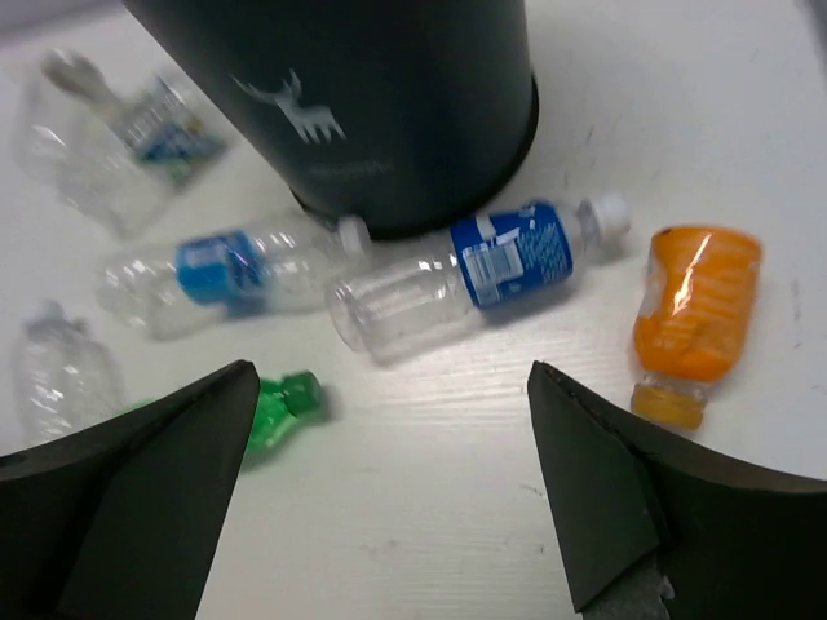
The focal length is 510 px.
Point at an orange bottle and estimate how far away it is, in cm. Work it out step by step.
Location: (695, 309)
Endpoints: (672, 422), (711, 227)
Span in pixels = √((711 - 672)² + (422 - 227)²) = 199 px
Physical span ≈ 11.5 cm
Depth = focal length · physical span / span in pixels = 510 · 11.5 / 199 = 29.5 cm
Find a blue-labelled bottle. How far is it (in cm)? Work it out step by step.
Location: (392, 306)
Endpoints: (337, 329), (625, 206)
Span in pixels = √((625 - 337)² + (329 - 206)²) = 313 px
Physical span ≈ 22.2 cm
Depth = focal length · physical span / span in pixels = 510 · 22.2 / 313 = 36.2 cm
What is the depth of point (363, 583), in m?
0.344
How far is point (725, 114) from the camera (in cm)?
37.1
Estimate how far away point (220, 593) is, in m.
0.369
